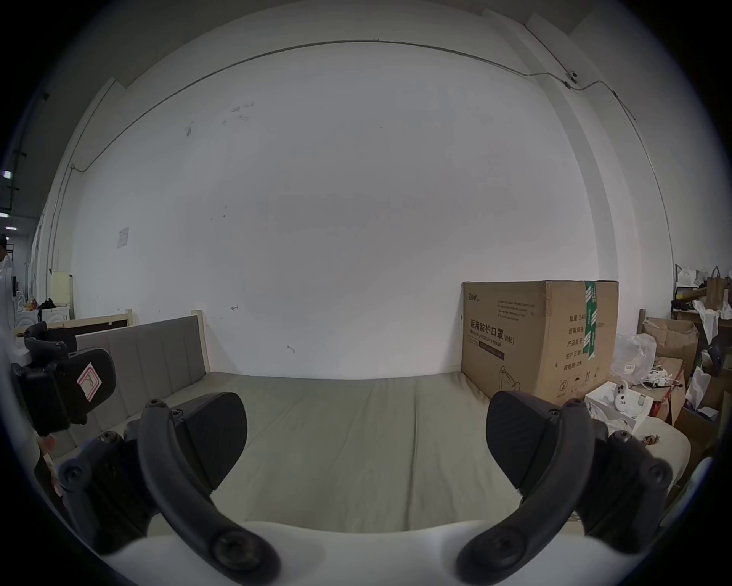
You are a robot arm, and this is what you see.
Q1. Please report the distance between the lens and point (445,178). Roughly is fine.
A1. 42 inches.

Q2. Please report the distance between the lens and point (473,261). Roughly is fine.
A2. 42 inches.

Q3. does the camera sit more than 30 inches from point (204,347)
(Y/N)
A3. Y.

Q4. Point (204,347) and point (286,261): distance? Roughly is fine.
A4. 29 inches.

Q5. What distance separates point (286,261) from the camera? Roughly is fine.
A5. 42 inches.

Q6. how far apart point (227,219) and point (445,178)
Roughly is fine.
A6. 50 inches.

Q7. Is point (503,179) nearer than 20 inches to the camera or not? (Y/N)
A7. N.

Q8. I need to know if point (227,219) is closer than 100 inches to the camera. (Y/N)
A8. Y.

